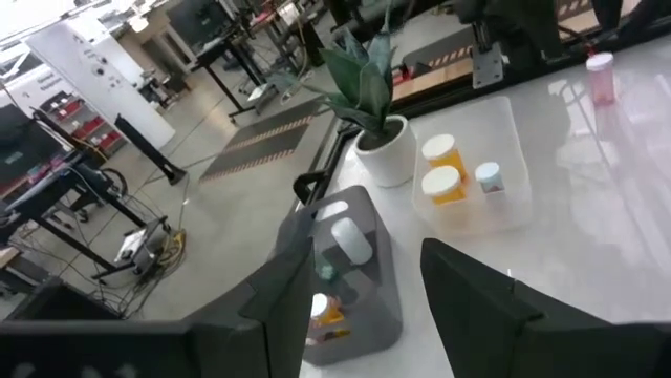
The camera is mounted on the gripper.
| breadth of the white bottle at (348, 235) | 3.3 centimetres. |
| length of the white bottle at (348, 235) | 6.9 centimetres. |
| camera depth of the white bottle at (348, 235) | 43.5 centimetres. |
